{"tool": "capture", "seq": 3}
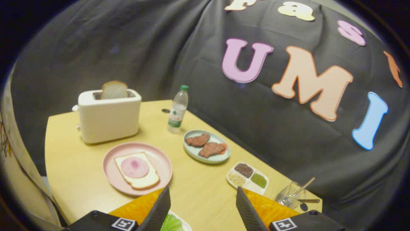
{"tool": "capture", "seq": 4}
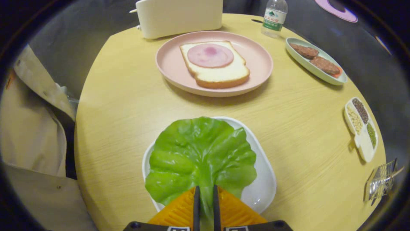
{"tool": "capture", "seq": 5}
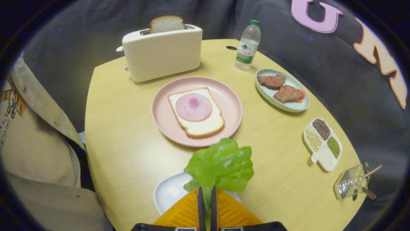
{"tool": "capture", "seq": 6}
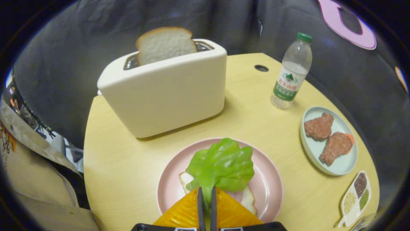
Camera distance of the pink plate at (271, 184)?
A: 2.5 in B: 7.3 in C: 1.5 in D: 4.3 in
B: 7.3 in
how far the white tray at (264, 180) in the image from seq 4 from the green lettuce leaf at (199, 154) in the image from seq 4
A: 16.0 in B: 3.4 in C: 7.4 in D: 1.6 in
B: 3.4 in
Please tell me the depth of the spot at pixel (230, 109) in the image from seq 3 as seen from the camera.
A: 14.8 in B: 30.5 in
B: 30.5 in
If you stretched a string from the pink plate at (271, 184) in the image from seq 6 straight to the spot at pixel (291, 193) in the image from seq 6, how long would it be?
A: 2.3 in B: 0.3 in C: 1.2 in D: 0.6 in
A: 2.3 in
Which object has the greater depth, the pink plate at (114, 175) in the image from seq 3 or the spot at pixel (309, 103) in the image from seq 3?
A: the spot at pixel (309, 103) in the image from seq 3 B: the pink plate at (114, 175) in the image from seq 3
A: the spot at pixel (309, 103) in the image from seq 3
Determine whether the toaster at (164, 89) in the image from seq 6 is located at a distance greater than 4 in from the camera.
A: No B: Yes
B: Yes
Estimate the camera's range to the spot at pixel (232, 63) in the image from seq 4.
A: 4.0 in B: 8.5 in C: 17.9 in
B: 8.5 in
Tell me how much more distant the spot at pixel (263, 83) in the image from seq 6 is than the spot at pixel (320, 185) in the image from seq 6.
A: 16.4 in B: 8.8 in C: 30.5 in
B: 8.8 in
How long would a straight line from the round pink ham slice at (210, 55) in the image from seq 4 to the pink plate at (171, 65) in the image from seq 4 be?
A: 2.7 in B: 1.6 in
A: 2.7 in
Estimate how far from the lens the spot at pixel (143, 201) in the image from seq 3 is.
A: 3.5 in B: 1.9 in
A: 3.5 in
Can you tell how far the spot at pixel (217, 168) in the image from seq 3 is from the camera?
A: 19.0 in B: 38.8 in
A: 19.0 in
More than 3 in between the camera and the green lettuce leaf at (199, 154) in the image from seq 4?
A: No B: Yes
B: Yes
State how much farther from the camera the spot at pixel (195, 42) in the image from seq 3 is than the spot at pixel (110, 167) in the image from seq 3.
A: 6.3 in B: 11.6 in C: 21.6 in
C: 21.6 in
